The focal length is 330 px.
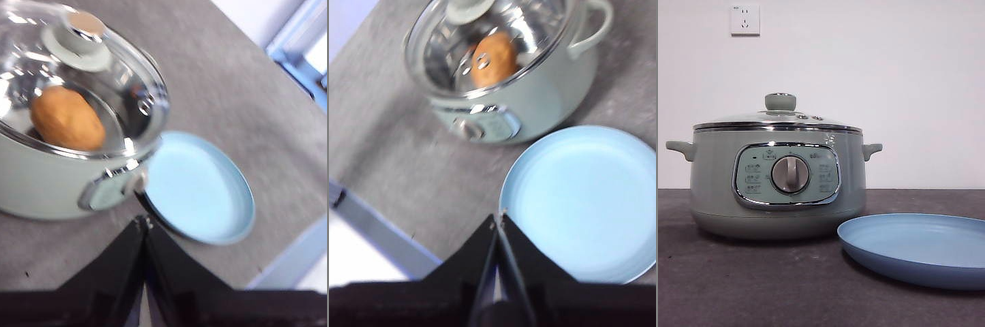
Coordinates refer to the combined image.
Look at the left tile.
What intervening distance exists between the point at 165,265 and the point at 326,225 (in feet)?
2.06

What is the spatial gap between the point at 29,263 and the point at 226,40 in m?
0.86

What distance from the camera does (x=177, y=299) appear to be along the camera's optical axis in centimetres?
7.1

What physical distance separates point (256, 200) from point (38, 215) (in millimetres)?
383

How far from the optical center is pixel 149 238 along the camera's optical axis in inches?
4.33

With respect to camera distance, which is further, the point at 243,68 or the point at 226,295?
the point at 243,68

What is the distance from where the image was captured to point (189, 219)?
0.48 m

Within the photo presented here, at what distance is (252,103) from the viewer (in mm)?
808

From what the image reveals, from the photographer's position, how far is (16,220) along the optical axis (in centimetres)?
37.2

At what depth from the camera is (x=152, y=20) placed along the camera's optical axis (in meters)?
0.85

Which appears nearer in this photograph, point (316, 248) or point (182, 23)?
point (316, 248)

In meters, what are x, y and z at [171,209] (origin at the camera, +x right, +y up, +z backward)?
(0.011, -0.065, -0.478)

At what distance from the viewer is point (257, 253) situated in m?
0.51

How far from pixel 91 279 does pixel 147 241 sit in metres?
0.03

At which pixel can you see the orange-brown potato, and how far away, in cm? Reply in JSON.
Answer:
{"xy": [66, 118], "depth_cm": 35.5}

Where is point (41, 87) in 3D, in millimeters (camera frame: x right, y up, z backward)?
(-160, 100, -431)

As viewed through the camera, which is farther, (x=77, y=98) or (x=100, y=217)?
(x=100, y=217)

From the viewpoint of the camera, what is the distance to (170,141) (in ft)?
1.83
